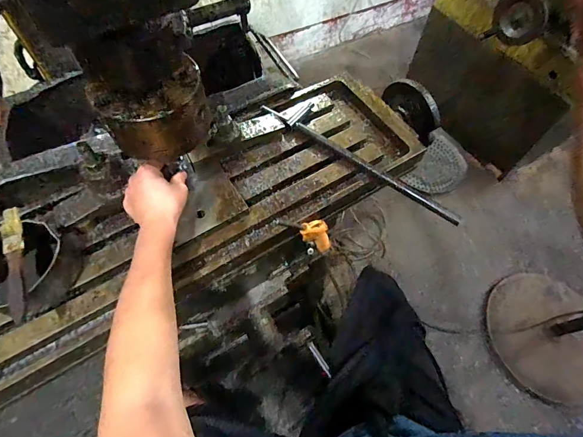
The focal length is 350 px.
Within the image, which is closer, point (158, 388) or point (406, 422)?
point (158, 388)

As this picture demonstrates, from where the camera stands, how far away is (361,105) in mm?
683

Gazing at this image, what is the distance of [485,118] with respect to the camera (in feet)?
5.495

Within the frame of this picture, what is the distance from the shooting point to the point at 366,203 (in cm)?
149.2

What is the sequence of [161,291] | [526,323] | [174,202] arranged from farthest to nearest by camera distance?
[526,323] > [174,202] > [161,291]

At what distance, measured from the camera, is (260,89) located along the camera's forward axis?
2.088 feet

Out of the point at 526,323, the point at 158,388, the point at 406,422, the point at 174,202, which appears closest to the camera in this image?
the point at 158,388

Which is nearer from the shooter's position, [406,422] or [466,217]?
[406,422]

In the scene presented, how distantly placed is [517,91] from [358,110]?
1.114 meters

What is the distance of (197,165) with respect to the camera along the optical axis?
0.539m

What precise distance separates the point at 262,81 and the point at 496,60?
1.306 meters

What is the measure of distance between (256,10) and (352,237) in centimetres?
121.3

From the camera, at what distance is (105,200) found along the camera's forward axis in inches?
18.92

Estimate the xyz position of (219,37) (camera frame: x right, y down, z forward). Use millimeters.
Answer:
(-144, -367, 687)

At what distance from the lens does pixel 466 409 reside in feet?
4.115

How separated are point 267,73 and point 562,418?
1.462 meters

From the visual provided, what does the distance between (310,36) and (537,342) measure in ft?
6.103

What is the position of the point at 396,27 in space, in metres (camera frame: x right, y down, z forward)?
(0.709, -1.288, 2.249)

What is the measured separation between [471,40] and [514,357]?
1.309m

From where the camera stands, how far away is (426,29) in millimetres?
1713

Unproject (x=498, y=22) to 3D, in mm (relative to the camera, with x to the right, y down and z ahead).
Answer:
(669, -632, 1065)

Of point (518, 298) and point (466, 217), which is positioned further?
point (466, 217)

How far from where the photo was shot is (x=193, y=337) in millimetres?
645
